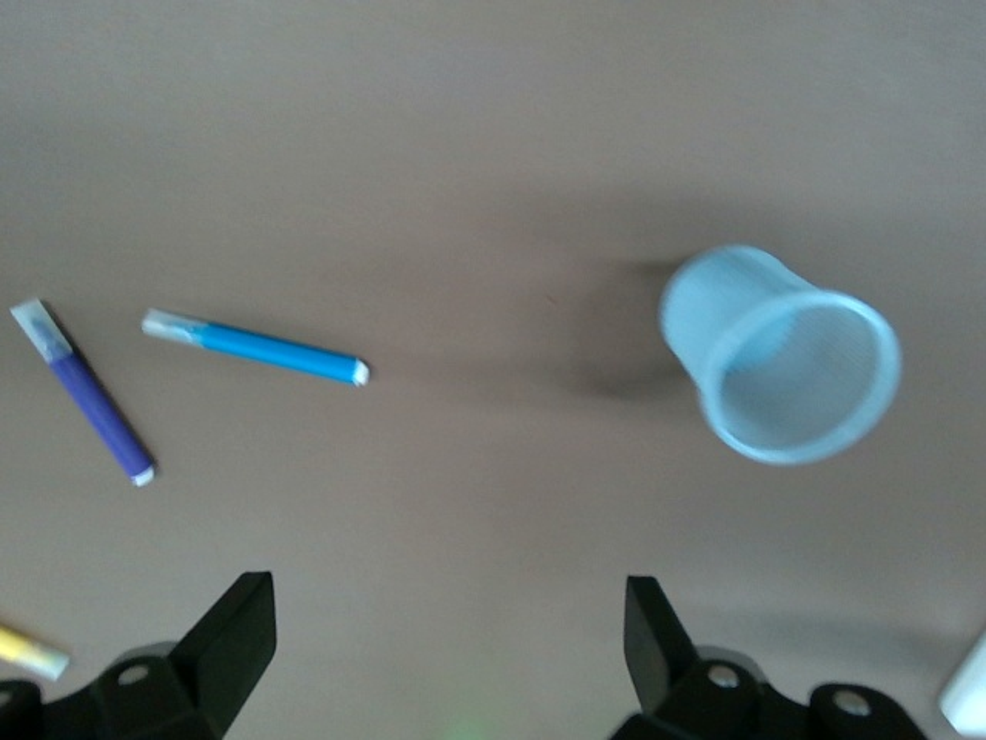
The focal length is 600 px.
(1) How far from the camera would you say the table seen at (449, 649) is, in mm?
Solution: 494mm.
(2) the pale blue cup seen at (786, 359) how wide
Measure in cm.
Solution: 8.5cm.
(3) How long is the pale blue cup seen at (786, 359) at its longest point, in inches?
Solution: 5.1in.
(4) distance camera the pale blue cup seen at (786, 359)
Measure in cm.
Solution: 35.7cm.
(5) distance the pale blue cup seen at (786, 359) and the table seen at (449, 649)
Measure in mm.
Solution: 348mm.
